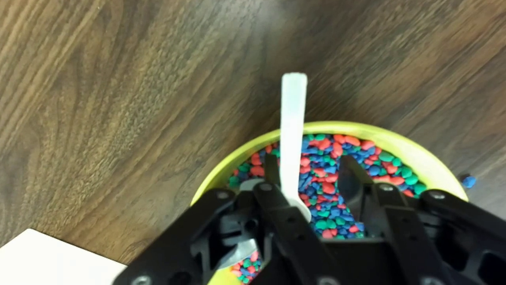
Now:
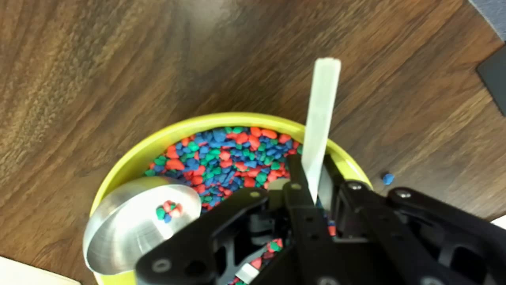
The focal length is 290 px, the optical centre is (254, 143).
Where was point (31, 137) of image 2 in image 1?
[122, 145]
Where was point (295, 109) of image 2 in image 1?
[370, 112]
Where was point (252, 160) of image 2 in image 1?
[332, 165]
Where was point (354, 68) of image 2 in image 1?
[434, 68]
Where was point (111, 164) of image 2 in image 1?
[191, 169]
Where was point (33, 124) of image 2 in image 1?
[124, 134]
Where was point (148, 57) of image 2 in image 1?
[227, 69]
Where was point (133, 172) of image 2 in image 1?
[223, 177]
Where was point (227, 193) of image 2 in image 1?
[303, 197]
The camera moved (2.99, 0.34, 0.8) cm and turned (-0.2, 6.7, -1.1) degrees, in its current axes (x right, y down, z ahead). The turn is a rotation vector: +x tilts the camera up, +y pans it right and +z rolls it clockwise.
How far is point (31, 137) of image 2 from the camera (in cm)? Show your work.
Same point in image 1: (122, 145)
Lens distortion: small
Without the rotation = (122, 145) rotated by (0.2, -6.7, 1.1) degrees = (79, 141)
Disparity in x = 79 − 31 = 48 px
Pixels from centre = 79 − 254 = -175 px
Depth = (focal length × move right − pixels from centre × move ahead) / disparity = (290 × 2.99 − (-175) × 0.8) / 48 = (867.1 − (-140)) / 48 = 1007.1 / 48 = 21.0 cm
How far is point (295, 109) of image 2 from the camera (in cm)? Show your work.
Same point in image 1: (370, 112)
Lens distortion: small
Without the rotation = (370, 112) rotated by (0.2, -6.7, 1.1) degrees = (333, 114)
Disparity in x = 333 − 295 = 38 px
Pixels from centre = 333 − 254 = 79 px
Depth = (focal length × move right − pixels from centre × move ahead) / disparity = (290 × 2.99 − 79 × 0.8) / 38 = (867.1 − 63.2) / 38 = 803.9 / 38 = 21.2 cm
